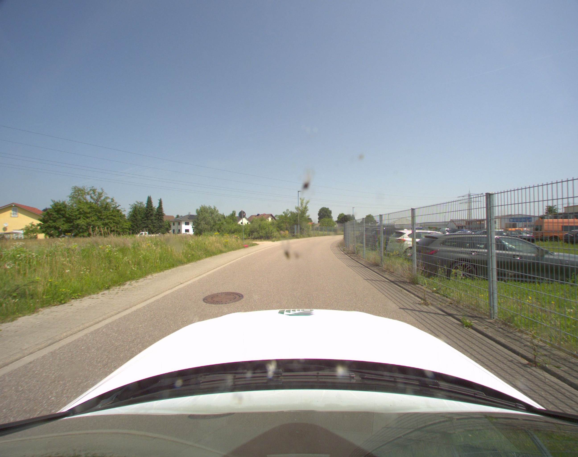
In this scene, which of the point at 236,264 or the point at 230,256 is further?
the point at 230,256

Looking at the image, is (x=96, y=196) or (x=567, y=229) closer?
(x=567, y=229)

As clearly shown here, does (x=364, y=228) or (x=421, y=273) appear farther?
(x=364, y=228)

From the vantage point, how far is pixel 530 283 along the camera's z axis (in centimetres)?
553

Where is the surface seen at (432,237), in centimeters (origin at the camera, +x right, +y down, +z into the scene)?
(337, 24, 521)

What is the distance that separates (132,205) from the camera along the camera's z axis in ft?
240

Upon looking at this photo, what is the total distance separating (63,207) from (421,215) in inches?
2560

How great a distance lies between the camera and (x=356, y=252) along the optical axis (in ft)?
42.9

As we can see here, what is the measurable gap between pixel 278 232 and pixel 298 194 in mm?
8854

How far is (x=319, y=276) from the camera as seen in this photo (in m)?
6.92

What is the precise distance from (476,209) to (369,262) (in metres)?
5.88

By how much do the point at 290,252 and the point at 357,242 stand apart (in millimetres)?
4197

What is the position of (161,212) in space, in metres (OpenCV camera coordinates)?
(-43.52, -4.83, 71.50)

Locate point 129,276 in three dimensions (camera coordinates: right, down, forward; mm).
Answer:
(-4616, 1377, 6093)

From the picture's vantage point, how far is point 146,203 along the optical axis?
68.5m

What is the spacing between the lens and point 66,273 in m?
5.10

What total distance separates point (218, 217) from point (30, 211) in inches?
1855

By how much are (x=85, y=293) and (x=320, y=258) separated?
8.91 meters

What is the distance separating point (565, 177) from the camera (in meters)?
2.57

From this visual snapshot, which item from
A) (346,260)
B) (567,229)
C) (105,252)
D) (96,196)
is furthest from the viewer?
(96,196)

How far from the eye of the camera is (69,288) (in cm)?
455

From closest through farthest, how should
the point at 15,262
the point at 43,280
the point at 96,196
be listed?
the point at 43,280 < the point at 15,262 < the point at 96,196

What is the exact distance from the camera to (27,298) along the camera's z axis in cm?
392
